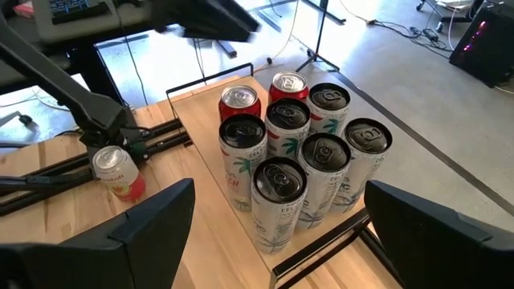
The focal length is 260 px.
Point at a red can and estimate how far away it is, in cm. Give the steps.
Position in the image: (239, 101)
Edge pixels: (219, 104), (259, 100)
Size in pixels = √((259 - 219)² + (104 - 100)²) = 40 px
True size ≈ 6.0 cm
Depth = focal length · true size / size in pixels = 260 · 6.0 / 40 = 39.0 cm
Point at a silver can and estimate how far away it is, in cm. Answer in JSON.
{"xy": [368, 136], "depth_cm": 29.9}
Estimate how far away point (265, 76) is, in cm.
226.4
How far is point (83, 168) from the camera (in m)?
0.611
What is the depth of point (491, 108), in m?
2.068
